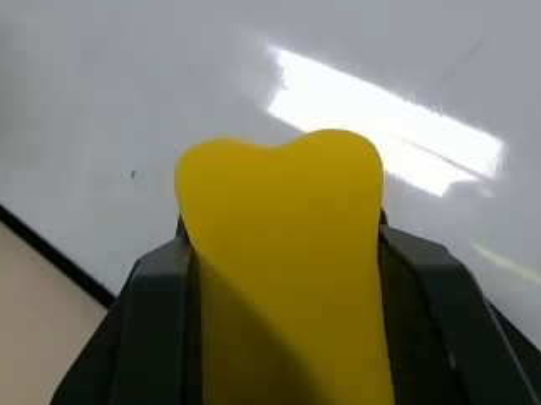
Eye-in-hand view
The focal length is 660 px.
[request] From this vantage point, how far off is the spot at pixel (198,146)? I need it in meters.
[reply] 0.098 m
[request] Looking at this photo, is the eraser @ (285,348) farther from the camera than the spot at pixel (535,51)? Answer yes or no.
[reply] no
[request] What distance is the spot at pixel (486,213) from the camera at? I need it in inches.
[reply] 5.6 in
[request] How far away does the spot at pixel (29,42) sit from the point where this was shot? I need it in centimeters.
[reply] 21.3 cm
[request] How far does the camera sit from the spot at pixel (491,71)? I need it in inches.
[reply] 5.8 in
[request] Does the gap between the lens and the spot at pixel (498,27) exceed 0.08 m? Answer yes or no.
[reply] yes
